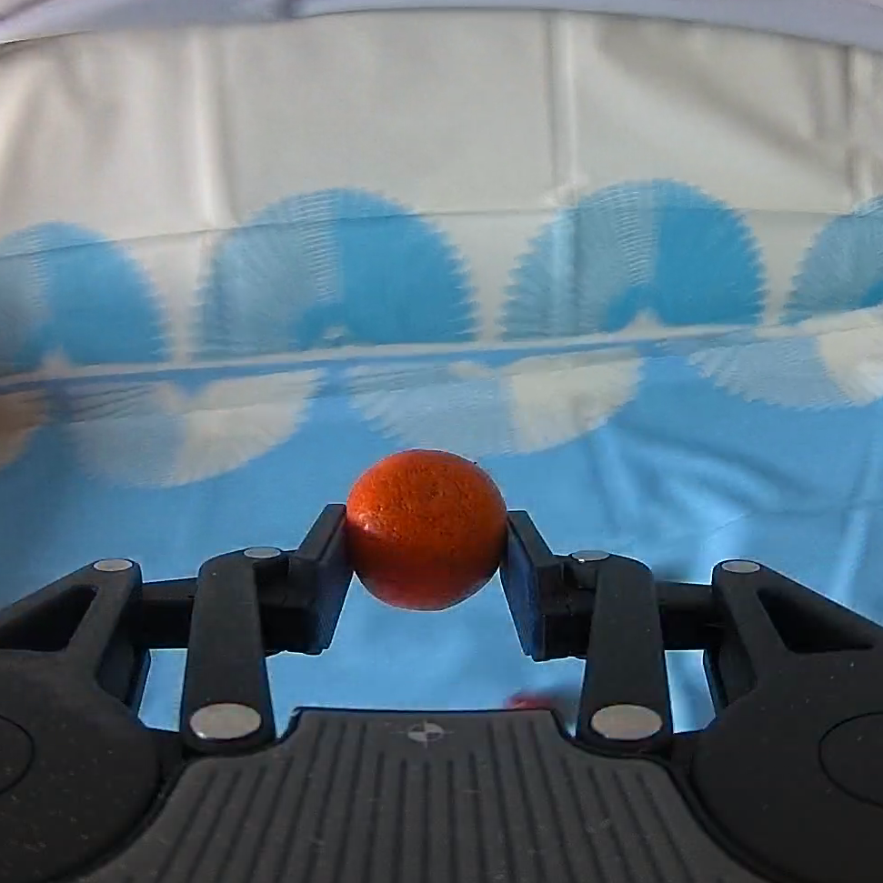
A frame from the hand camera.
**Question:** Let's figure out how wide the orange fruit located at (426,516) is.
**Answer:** Roughly 30 mm

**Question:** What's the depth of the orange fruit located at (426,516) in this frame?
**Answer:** Roughly 124 mm

